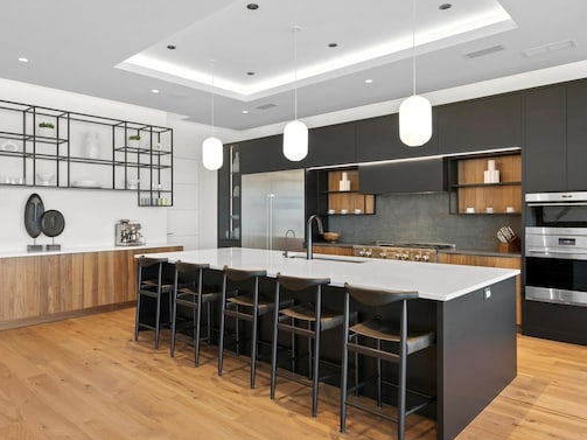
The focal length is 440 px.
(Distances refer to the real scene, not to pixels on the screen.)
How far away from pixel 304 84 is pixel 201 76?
50.7 inches

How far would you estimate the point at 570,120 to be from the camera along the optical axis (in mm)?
4347

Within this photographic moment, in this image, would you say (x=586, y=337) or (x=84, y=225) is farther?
(x=84, y=225)

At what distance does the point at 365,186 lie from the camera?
19.9 ft

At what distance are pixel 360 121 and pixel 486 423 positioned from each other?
418 centimetres

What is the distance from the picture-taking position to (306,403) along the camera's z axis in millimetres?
2897

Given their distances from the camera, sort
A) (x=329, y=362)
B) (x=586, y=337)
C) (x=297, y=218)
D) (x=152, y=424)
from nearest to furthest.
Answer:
1. (x=152, y=424)
2. (x=329, y=362)
3. (x=586, y=337)
4. (x=297, y=218)

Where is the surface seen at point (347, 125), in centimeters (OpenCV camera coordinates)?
(74, -132, 613)

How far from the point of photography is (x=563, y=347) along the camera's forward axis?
4.25 meters

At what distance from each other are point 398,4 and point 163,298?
3573mm

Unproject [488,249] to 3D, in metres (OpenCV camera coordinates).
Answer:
(2.32, 0.35, 5.36)

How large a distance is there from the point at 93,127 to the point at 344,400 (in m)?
5.12

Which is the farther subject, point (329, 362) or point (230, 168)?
point (230, 168)

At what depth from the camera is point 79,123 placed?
18.9 ft

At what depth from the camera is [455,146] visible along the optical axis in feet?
16.8

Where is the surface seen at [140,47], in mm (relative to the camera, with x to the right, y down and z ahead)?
(-1430, -1615, 3985)

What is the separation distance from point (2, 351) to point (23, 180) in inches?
84.4

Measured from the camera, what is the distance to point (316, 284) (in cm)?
280

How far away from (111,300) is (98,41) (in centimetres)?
315

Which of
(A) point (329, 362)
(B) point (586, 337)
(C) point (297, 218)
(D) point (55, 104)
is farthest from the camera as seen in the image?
(C) point (297, 218)

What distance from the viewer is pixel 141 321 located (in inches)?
180

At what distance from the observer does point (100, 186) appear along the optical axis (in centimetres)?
589

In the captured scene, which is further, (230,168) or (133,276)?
(230,168)
